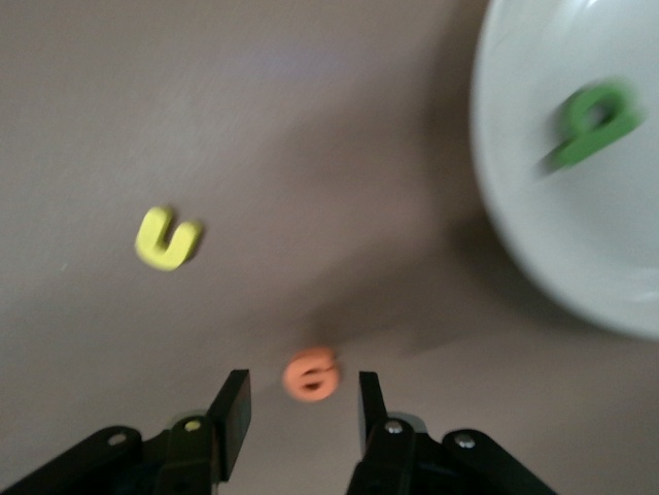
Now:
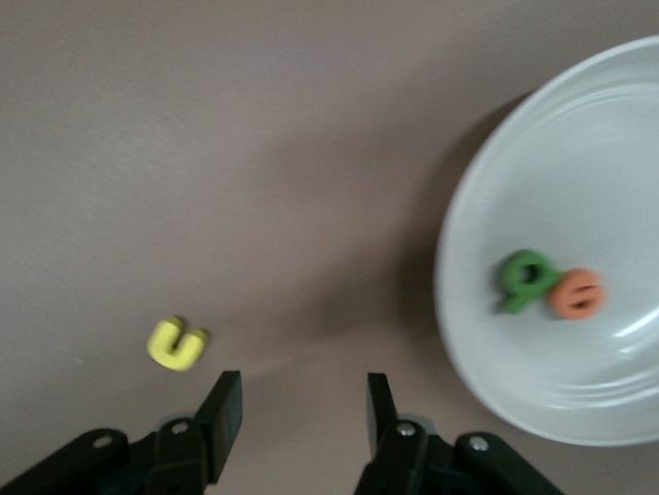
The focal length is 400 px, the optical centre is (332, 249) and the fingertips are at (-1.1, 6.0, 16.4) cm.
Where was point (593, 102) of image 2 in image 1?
out of view
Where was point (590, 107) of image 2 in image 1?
out of view
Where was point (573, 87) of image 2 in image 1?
out of view
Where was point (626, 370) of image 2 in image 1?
out of view
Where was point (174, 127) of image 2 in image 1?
out of view
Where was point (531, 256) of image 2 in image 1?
[604, 86]
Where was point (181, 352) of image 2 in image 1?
[173, 244]
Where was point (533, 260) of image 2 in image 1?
[606, 91]
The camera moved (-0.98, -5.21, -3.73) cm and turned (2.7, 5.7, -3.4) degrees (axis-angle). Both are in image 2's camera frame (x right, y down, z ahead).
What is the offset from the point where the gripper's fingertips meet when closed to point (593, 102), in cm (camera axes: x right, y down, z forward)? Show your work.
In image 1: out of view, so can't triangulate
Estimated depth ≈ 18.3 cm
Right of the camera ≈ 12.1 cm
Down from the camera ≈ -6.8 cm
Offset = (right, down, depth) − fingertips = (12.1, -6.8, 18.3) − (-1.1, 6.0, 16.4) = (13.2, -12.8, 1.9) cm
Between the fingers? no
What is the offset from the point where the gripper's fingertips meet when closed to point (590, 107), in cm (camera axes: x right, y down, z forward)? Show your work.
In image 1: out of view, so can't triangulate
Estimated depth ≈ 18.4 cm
Right of the camera ≈ 12.1 cm
Down from the camera ≈ -6.6 cm
Offset = (right, down, depth) − fingertips = (12.1, -6.6, 18.4) − (-1.1, 6.0, 16.4) = (13.2, -12.6, 2.0) cm
Between the fingers? no
